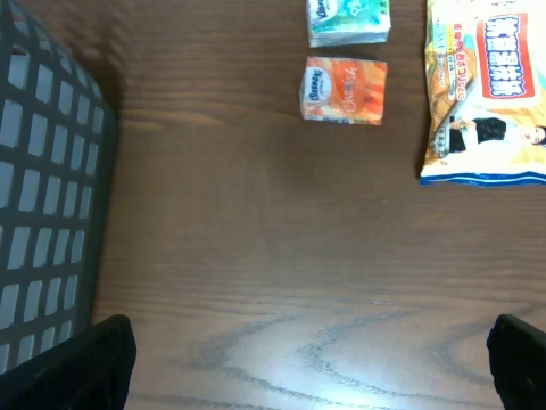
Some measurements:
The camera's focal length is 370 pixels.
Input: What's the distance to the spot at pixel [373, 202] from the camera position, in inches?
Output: It's 13.2 inches away.
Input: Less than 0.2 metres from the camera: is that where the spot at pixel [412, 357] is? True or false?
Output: false
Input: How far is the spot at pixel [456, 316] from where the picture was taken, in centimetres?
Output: It's roughly 31.2 centimetres from the lens.
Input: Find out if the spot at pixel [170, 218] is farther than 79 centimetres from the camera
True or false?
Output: false
